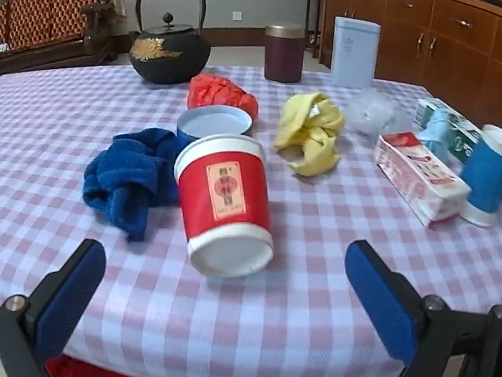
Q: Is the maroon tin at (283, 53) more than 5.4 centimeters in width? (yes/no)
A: yes
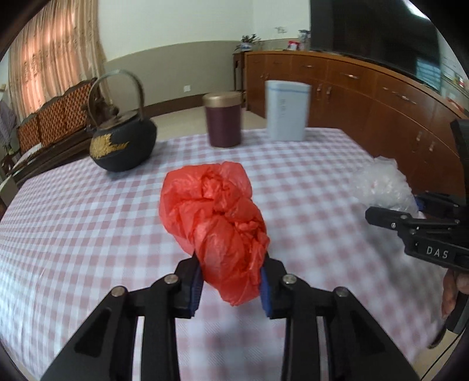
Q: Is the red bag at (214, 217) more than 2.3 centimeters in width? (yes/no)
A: yes
